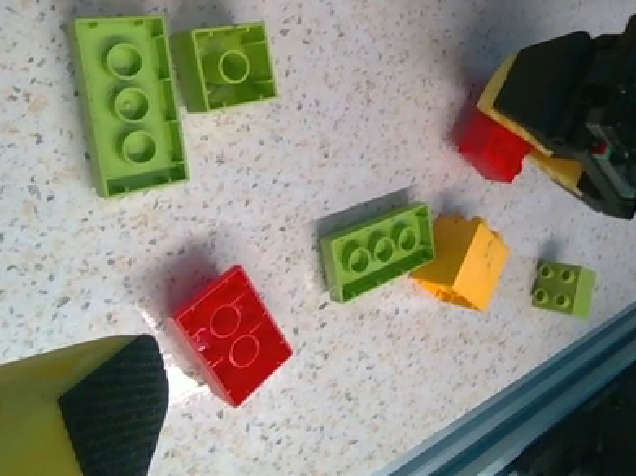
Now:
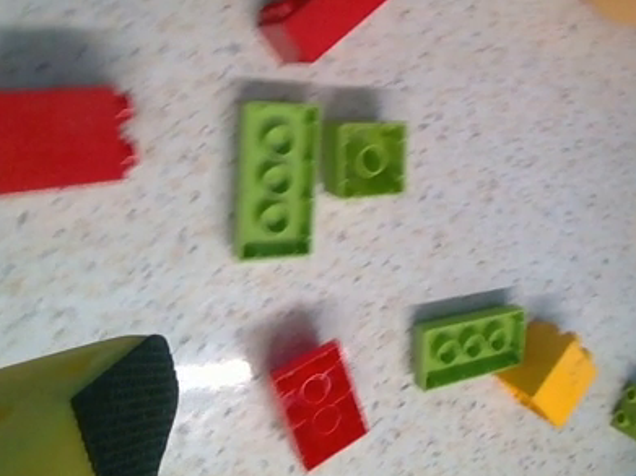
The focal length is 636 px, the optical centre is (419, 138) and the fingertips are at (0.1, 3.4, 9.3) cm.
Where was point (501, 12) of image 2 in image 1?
out of view
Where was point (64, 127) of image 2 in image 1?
out of view
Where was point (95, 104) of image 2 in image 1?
out of view
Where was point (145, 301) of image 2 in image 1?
[3, 267]
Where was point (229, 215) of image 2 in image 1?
[85, 155]
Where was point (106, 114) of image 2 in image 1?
out of view
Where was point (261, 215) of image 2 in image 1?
[121, 146]
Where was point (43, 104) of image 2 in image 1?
out of view
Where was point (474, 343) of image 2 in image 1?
[383, 247]
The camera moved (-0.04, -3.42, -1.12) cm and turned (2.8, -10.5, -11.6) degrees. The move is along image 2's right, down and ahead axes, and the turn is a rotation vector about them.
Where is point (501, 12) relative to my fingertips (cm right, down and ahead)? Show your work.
In image 1: out of view, so can't triangulate
Depth ≈ 32.4 cm
Right of the camera = (x - centre x) * depth / focal length = (501 - 419) * 32.4 / 636 = 4.2 cm
Down from the camera = (y - centre y) * depth / focal length = (12 - 138) * 32.4 / 636 = -6.4 cm
From the fingertips = (right, down, depth) - fingertips = (4.2, -6.4, 32.4) - (0.1, 3.4, 9.3) = (4.1, -9.8, 23.1) cm
Between the fingers? no
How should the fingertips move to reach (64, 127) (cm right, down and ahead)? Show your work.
In image 1: out of view, so can't triangulate
Depth ≈ 19.6 cm
Right of the camera ≈ -11.1 cm
Down from the camera ≈ -0.4 cm
From the fingertips = (right, down, depth) - fingertips = (-11.1, -0.4, 19.6) - (0.1, 3.4, 9.3) = (-11.2, -3.8, 10.3) cm
Between the fingers? no
